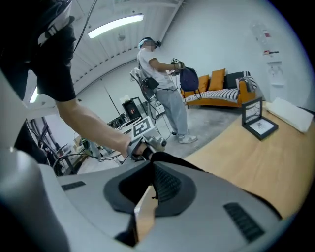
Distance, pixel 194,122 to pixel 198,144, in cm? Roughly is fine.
distance from pixel 194,122 to pixel 198,144 is roughly 61cm
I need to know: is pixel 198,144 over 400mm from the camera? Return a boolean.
True
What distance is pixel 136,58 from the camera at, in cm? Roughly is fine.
The range from the camera to pixel 136,58 is 225cm.
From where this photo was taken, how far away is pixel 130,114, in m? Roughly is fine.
Pixel 130,114 is at a depth of 2.39m.
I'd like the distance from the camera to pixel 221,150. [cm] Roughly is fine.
Pixel 221,150 has a depth from the camera of 22cm.
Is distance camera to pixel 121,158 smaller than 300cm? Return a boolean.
True
